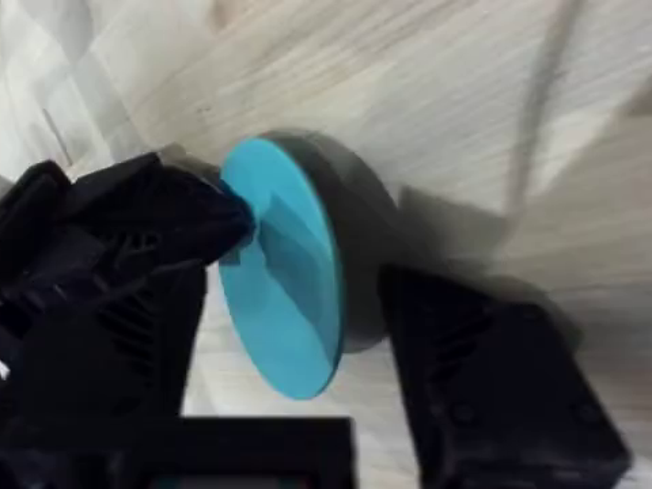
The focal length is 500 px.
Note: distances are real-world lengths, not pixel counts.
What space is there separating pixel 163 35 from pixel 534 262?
19.6 centimetres

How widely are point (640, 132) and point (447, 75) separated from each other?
0.056 meters

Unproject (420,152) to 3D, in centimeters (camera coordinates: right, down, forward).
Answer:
(3.3, -3.3, 18.0)

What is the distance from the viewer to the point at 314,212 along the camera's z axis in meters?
0.179

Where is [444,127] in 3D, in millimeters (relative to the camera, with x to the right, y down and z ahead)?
(40, -40, 170)

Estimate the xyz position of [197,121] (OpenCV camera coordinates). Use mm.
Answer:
(-65, -63, 247)

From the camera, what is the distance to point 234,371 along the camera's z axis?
0.326 m

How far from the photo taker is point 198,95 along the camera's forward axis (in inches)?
9.39

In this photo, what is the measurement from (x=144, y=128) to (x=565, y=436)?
0.814 feet

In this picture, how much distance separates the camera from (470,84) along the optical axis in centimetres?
16.0

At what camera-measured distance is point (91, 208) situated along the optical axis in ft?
0.720

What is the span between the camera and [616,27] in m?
0.133

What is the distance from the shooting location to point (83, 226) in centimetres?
21.5

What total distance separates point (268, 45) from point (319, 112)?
3.5 cm

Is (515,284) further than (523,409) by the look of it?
Yes

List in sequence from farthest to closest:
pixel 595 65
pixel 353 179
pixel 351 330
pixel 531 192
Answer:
pixel 351 330
pixel 353 179
pixel 531 192
pixel 595 65

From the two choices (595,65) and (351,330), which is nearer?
(595,65)

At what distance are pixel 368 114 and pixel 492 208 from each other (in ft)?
0.184

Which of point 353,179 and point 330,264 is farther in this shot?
point 353,179

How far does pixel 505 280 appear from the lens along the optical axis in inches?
7.08

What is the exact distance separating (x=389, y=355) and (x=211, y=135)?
0.449 feet

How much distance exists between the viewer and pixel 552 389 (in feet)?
0.522

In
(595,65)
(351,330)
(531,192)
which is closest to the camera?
(595,65)
